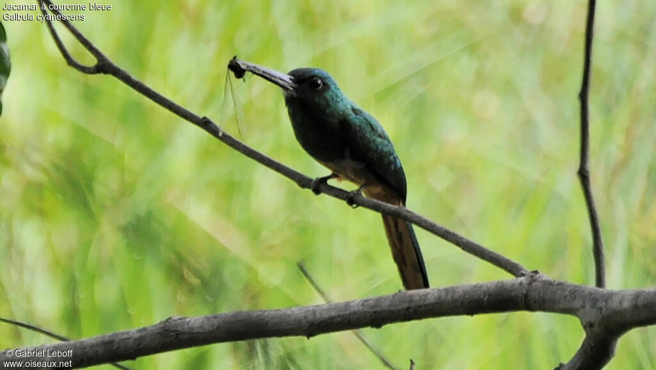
The estimated length of the jacamar near column 348, row 152 is 19.0 cm.
The span of the jacamar near column 348, row 152 from edge to edge is 5.7 cm.
